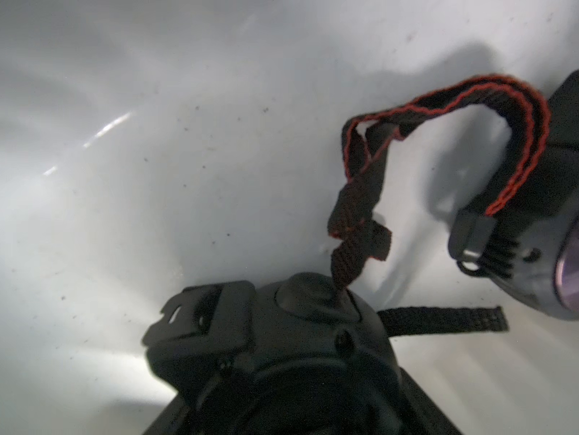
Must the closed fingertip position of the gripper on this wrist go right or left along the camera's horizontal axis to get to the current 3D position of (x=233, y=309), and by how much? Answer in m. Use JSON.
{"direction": "left", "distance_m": 0.020}

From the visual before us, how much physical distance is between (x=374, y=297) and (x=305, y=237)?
0.040 m

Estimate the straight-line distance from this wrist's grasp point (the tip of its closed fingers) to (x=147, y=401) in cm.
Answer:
6.9

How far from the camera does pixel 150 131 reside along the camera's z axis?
0.225 feet

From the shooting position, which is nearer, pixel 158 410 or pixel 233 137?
pixel 233 137

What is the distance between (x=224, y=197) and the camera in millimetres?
78

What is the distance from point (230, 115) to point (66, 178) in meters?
0.047

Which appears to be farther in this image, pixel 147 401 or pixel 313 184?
pixel 147 401

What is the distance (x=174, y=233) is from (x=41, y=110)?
0.041 meters

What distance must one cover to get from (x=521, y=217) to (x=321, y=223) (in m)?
0.059

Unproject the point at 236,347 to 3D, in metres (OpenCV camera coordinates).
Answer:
(-0.013, 0.031, 0.061)

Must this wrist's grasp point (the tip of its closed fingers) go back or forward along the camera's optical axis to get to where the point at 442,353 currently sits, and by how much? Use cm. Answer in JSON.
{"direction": "forward", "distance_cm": 1.8}

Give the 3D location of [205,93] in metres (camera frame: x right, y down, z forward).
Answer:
(-0.022, -0.030, 0.067)

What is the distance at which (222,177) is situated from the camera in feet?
0.249

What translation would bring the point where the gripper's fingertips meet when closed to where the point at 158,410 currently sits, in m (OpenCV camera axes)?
(-0.062, 0.024, 0.014)

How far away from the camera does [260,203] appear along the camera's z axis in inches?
3.15

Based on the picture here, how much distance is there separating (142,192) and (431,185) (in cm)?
9.4

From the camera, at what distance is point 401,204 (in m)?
0.086

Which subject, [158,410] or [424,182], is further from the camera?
[158,410]

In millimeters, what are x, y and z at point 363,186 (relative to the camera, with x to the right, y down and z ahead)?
(20, -7, 66)

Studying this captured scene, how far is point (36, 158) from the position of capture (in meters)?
0.067

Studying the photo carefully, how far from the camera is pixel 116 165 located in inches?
2.77

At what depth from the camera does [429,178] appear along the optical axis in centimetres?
8.4

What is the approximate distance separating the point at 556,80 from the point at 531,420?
11.3 cm

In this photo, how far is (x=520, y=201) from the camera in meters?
0.071
